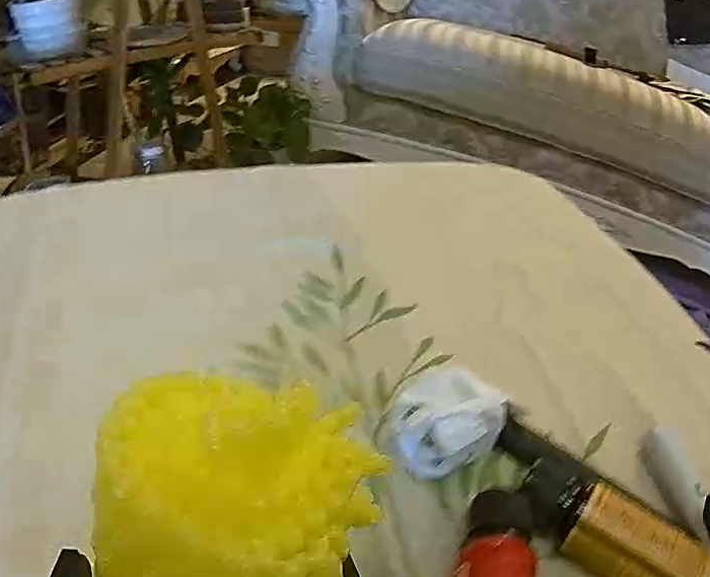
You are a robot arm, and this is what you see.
Q1. I want to know how far the sofa at pixel (546, 73) is from the camera. Answer in a sentence. Not visible? Then just say none.
A1. The sofa at pixel (546, 73) has a depth from the camera of 1.50 m.

Q2. Which is further into the scene, the surface at (380, 558) or the surface at (377, 134)? Answer in a sentence.
A2. Between the surface at (380, 558) and the surface at (377, 134), the greater distance from the camera belongs to the surface at (377, 134).

